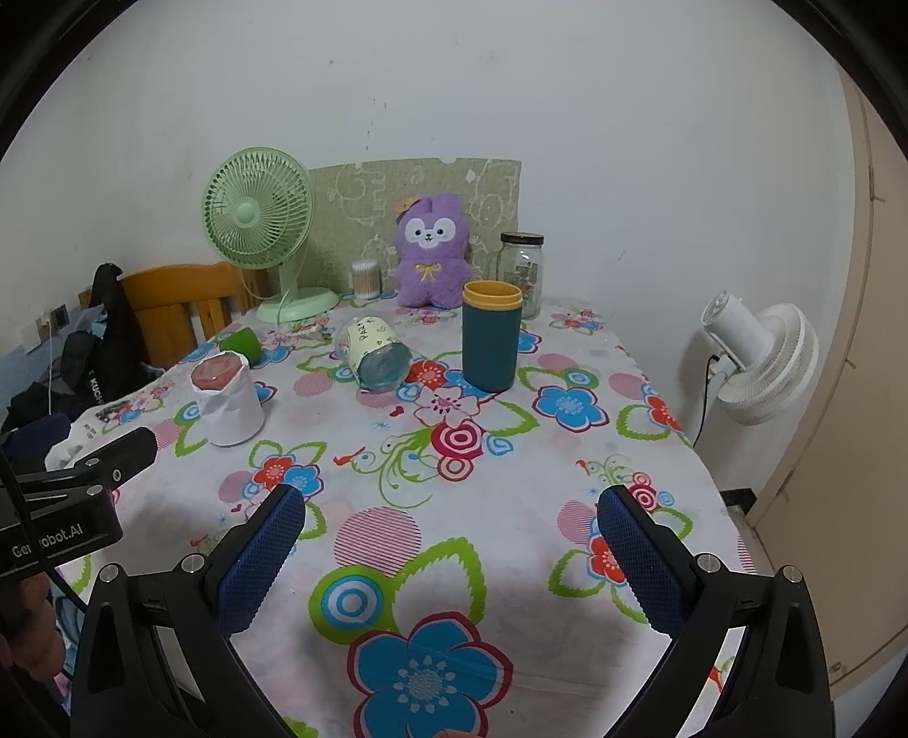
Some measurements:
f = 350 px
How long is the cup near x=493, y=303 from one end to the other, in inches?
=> 4.8
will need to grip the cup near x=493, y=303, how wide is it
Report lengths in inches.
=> 2.3
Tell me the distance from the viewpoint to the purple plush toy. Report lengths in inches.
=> 23.0
